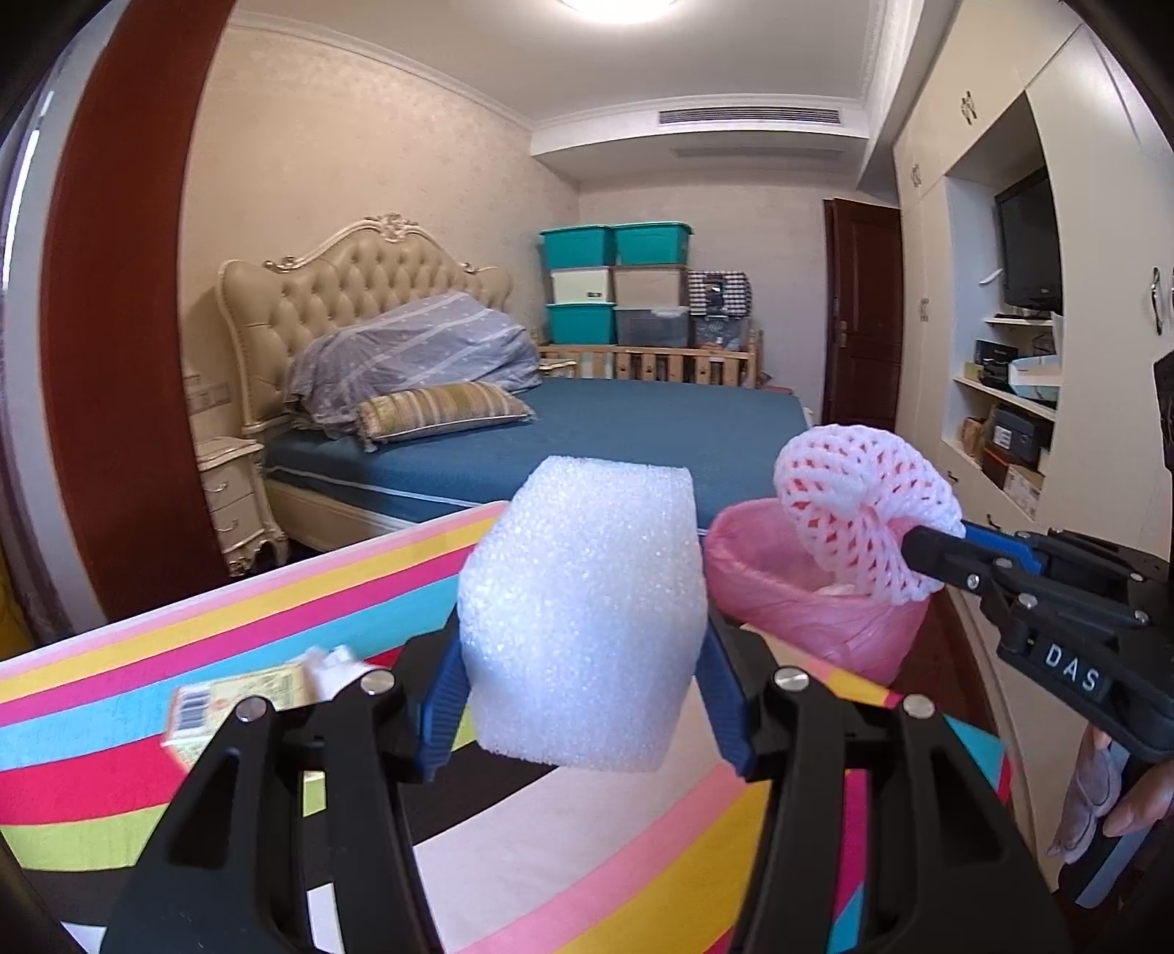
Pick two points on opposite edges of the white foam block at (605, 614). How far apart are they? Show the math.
True size ~ 5.4 cm
Edge pixels: (458, 581), (704, 637)
Apparent size = sqrt((704 - 458)**2 + (637 - 581)**2) = 252 px
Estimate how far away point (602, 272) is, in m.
3.260
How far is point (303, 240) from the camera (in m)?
1.607
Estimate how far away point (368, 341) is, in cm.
156.3
